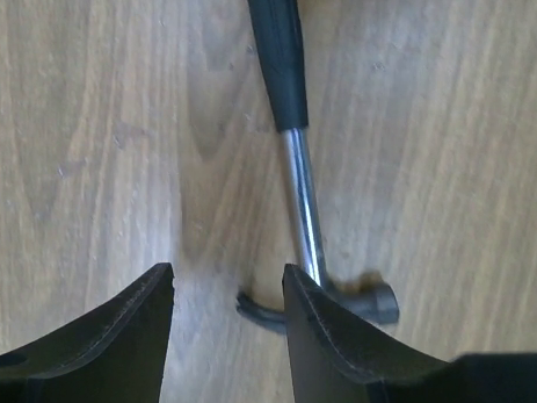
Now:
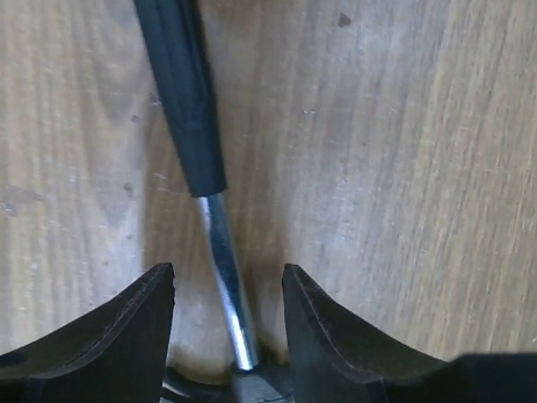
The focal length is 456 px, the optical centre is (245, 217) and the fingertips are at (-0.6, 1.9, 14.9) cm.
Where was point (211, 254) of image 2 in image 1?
[291, 185]
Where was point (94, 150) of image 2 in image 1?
[195, 93]
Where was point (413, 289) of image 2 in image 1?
[463, 230]
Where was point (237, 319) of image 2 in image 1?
[311, 245]
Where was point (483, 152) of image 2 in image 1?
[527, 107]
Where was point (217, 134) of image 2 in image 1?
[303, 79]
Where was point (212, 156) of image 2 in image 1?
[298, 96]
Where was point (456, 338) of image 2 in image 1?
[500, 277]
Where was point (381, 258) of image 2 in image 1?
[435, 200]
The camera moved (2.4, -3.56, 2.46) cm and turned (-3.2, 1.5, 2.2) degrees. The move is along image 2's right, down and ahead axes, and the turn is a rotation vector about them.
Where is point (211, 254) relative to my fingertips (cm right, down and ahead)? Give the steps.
Match in image 1: (291, 185)
Lens distortion: small
With the camera's turn undone = (291, 185) rotated by (3.2, -1.5, -2.2) degrees = (277, 158)
Disparity in y = 158 - 254 = -96 px
Pixels from centre = 158 - 217 = -59 px
Depth = (focal length * move down - pixels from centre * move ahead) / disparity = (456 * (-3.56) - (-59) * 2.46) / (-96) = (-1623.36 - (-145.14)) / (-96) = -1478.22 / (-96) = 15.4 cm
Right of the camera = (x - centre x) * depth / focal length = (211 - 245) * 15.4 / 456 = -1.1 cm
Down from the camera = (y - centre y) * depth / focal length = (254 - 217) * 15.4 / 456 = 1.2 cm
From the fingertips = (right, down, depth) - fingertips = (-1.1, 1.2, 15.4) - (-0.6, 1.9, 14.9) = (-0.5, -0.7, 0.5) cm
Between the fingers? maybe
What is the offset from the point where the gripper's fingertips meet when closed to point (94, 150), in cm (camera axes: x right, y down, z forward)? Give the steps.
Match in image 1: (195, 93)
Lens distortion: small
With the camera's turn undone = (195, 93) rotated by (3.2, -1.5, -2.2) degrees = (177, 67)
Disparity in x = 177 - 94 = 83 px
Pixels from centre = 177 - 245 = -68 px
Depth = (focal length * move right - pixels from centre * move ahead) / disparity = (456 * 2.4 - (-68) * 2.46) / 83 = (1094.4 - (-167.28)) / 83 = 1261.68 / 83 = 15.2 cm
Right of the camera = (x - centre x) * depth / focal length = (94 - 245) * 15.2 / 456 = -5.0 cm
Down from the camera = (y - centre y) * depth / focal length = (150 - 217) * 15.2 / 456 = -2.2 cm
From the fingertips = (right, down, depth) - fingertips = (-5.0, -2.2, 15.2) - (-0.6, 1.9, 14.9) = (-4.4, -4.1, 0.3) cm
Between the fingers? no
